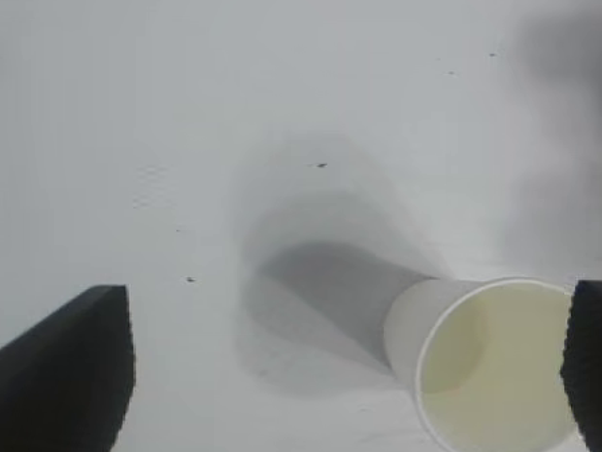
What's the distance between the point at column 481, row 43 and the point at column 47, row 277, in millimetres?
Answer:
roughly 218 mm
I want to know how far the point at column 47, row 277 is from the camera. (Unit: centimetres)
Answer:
roughly 29.2 cm
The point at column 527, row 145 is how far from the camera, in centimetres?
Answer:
roughly 32.8 cm
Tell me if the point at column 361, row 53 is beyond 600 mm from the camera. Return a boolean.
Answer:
false
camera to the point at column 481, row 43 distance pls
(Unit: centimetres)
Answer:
roughly 32.2 cm
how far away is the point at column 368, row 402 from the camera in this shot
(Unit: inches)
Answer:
roughly 12.5 in
